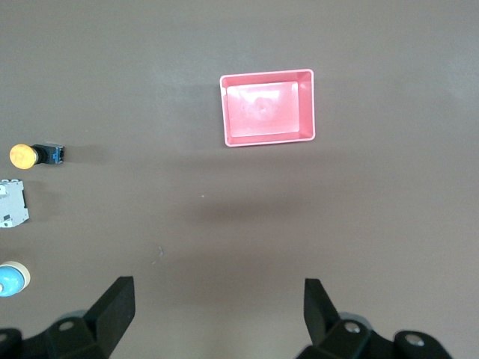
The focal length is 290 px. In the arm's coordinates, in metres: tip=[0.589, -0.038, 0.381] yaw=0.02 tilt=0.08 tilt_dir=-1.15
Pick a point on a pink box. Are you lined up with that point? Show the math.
Pink box: at (268, 106)
Going straight down, the gripper lands at: (227, 174)
Error right in the picture ≈ 0.075 m
Error up in the picture ≈ 0.123 m
Picture right, in the arm's axes = (cos(yaw), sin(yaw)) = (cos(0.02), sin(0.02)) = (1.000, 0.020)
Picture up, in the arm's axes = (-sin(yaw), cos(yaw)) = (-0.020, 1.000)
Move = error right * picture right + error up * picture up = 0.075 * (1.000, 0.020) + 0.123 * (-0.020, 1.000) = (0.073, 0.124) m
Goal = tip + move = (0.589, -0.038) + (0.073, 0.124) = (0.662, 0.086) m
Length of the move = sqrt(0.073^2 + 0.124^2) = 0.144 m
Lined up (within 0.02 m)? 0.144 >= 0.02, so no
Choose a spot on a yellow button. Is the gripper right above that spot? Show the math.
Yellow button: at (24, 157)
Going straight down, the gripper lands at: (227, 174)
Error right in the picture ≈ -0.310 m
Error up in the picture ≈ 0.045 m
Picture right, in the arm's axes = (cos(yaw), sin(yaw)) = (cos(0.02), sin(0.02)) = (1.000, 0.020)
Picture up, in the arm's axes = (-sin(yaw), cos(yaw)) = (-0.020, 1.000)
Move = error right * picture right + error up * picture up = -0.310 * (1.000, 0.020) + 0.045 * (-0.020, 1.000) = (-0.311, 0.039) m
Goal = tip + move = (0.589, -0.038) + (-0.311, 0.039) = (0.278, 0.001) m
Length of the move = sqrt((-0.311)^2 + 0.039^2) = 0.313 m
Lined up (within 0.02 m)? 0.313 >= 0.02, so no
